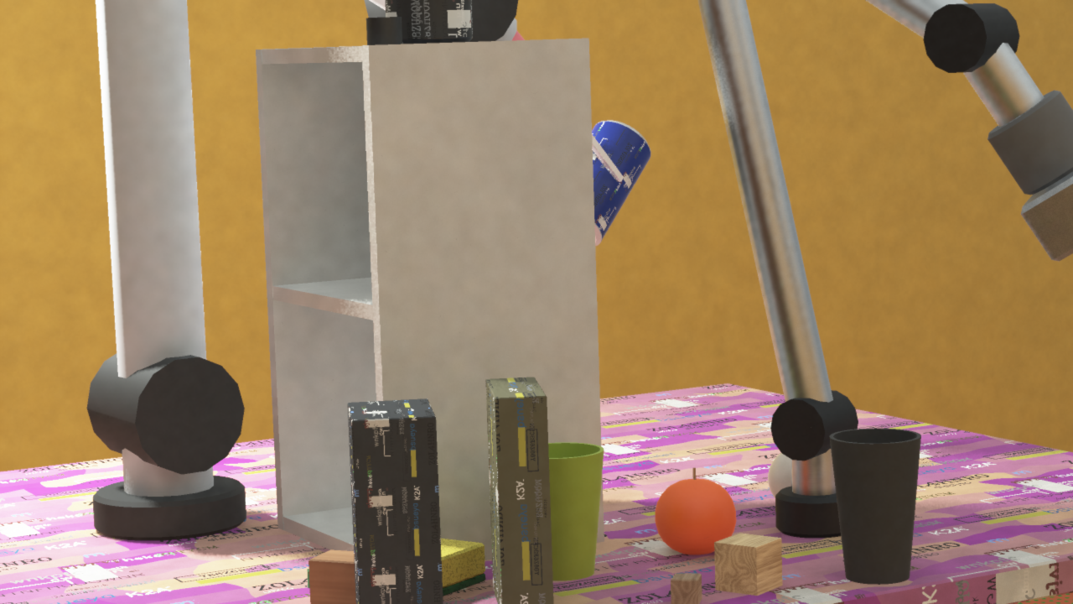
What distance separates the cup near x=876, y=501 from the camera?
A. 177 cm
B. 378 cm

A. 177 cm

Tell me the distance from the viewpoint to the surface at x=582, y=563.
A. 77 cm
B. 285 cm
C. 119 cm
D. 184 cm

D. 184 cm

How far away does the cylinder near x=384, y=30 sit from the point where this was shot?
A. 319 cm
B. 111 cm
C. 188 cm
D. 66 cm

C. 188 cm

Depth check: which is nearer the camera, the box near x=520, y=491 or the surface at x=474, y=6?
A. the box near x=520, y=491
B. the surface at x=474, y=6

A. the box near x=520, y=491

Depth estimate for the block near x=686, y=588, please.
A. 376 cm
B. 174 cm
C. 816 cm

B. 174 cm

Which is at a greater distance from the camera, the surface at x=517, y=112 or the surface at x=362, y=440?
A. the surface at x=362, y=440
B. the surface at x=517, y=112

B. the surface at x=517, y=112

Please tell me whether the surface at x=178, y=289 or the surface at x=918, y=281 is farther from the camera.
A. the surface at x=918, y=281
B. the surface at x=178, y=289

A. the surface at x=918, y=281

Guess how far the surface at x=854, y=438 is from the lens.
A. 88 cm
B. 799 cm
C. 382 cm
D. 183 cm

D. 183 cm

